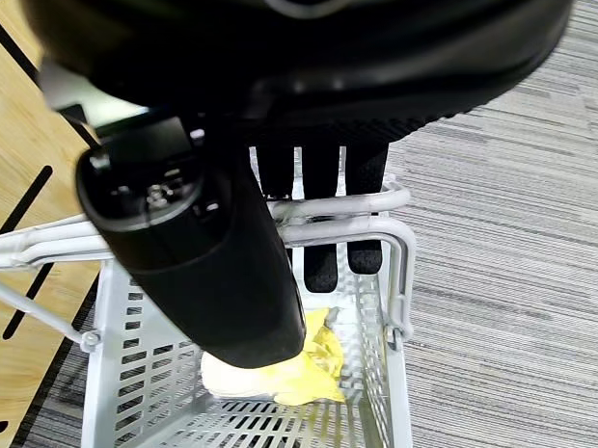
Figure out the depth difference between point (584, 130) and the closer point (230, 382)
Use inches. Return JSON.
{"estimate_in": 20.4}
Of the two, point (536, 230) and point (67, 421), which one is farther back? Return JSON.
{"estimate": "point (536, 230)"}
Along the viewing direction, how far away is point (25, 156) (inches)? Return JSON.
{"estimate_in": 15.8}
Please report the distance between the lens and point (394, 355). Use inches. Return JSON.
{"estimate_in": 9.2}
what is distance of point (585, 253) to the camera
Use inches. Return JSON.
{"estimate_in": 26.9}
